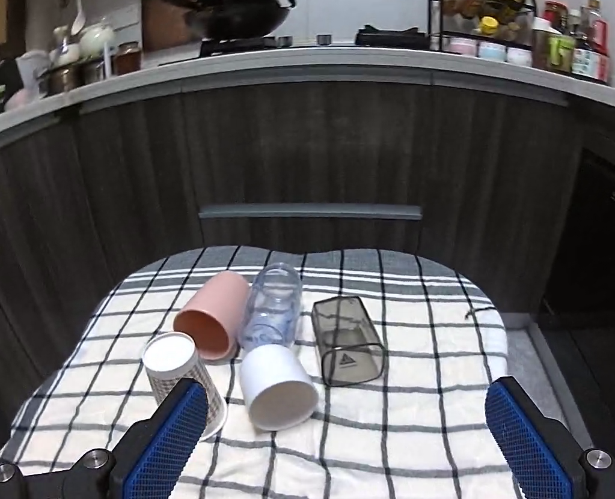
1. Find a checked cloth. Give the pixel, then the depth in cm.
x=353, y=473, 28.1 cm
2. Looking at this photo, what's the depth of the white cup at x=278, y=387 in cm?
30.6 cm.
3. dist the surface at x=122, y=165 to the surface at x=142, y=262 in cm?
32.0 cm.
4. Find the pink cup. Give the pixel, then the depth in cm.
x=214, y=314, 39.3 cm
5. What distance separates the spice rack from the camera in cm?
94.1 cm.
